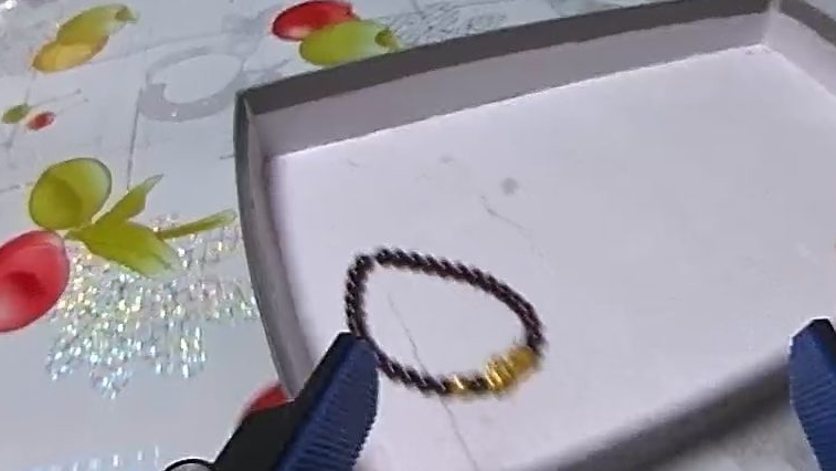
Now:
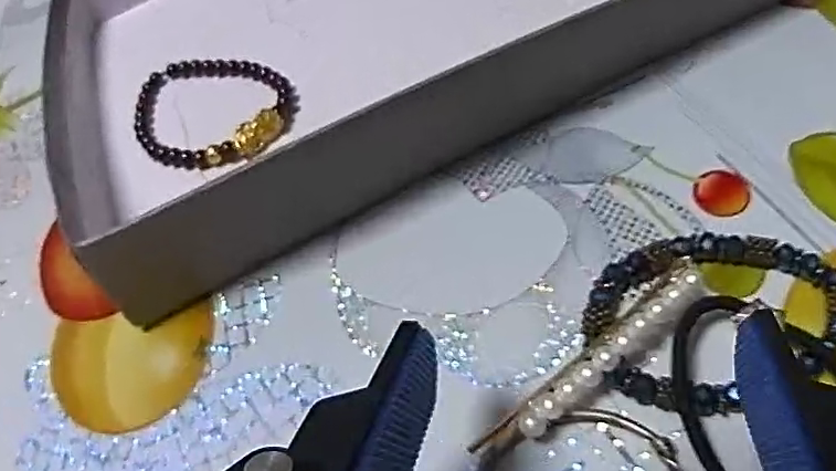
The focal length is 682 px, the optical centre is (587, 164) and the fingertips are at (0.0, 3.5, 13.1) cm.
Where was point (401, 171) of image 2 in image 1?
[680, 445]
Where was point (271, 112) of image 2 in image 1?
[524, 347]
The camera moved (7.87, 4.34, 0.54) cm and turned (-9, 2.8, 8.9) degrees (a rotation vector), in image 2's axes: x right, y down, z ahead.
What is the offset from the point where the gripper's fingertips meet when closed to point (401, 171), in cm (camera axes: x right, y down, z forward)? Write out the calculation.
Same point in image 1: (680, 445)
Lens distortion: large, but it mostly cancels out here
With the camera's turn undone = (680, 445) rotated by (9, -2.8, -8.9) degrees = (675, 311)
Disparity in x = 675 - 401 = 274 px
Pixels from centre = 675 - 587 = 88 px
Depth = (focal length * move right - pixels from centre * move ahead) / disparity = (682 * 7.87 - 88 * 0.54) / 274 = (5367.34 - 47.52) / 274 = 5319.82 / 274 = 19.4 cm
Right of the camera = (x - centre x) * depth / focal length = (401 - 587) * 19.4 / 682 = -5.3 cm
Down from the camera = (y - centre y) * depth / focal length = (171 - 164) * 19.4 / 682 = 0.2 cm
From the fingertips = (right, down, depth) - fingertips = (-5.3, 0.2, 19.4) - (0.0, 3.5, 13.1) = (-5.3, -3.3, 6.3) cm
Between the fingers? no
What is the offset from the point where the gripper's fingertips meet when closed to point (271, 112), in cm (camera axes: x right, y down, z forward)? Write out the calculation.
Same point in image 1: (524, 347)
Lens distortion: too large to triangulate
Estimated depth ≈ 20.1 cm
Right of the camera ≈ -10.1 cm
Down from the camera ≈ -1.7 cm
From the fingertips = (right, down, depth) - fingertips = (-10.1, -1.7, 20.1) - (0.0, 3.5, 13.1) = (-10.1, -5.2, 7.0) cm
Between the fingers? no
